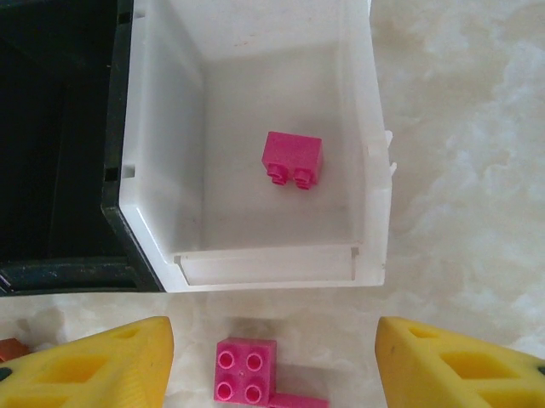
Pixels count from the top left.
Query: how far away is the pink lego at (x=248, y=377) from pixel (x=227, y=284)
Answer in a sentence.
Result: distance from pixel (x=227, y=284) to the pink lego at (x=248, y=377) is roughly 0.053 m
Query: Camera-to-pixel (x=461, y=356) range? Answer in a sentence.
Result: In this image, the depth of pixel (x=461, y=356) is roughly 0.071 m.
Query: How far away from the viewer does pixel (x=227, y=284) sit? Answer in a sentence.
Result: The distance from the camera to pixel (x=227, y=284) is 0.182 m.
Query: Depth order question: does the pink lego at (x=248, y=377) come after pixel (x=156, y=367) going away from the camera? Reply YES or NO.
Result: YES
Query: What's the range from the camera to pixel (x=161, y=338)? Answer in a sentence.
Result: The distance from the camera to pixel (x=161, y=338) is 0.084 m.
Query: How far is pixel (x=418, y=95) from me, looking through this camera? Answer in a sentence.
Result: The estimated depth of pixel (x=418, y=95) from the camera is 0.220 m.
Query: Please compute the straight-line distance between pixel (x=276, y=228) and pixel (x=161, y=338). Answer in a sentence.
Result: A straight line from pixel (x=276, y=228) to pixel (x=161, y=338) would be 0.138 m long.
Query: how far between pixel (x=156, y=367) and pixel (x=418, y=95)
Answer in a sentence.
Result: distance from pixel (x=156, y=367) to pixel (x=418, y=95) is roughly 0.218 m
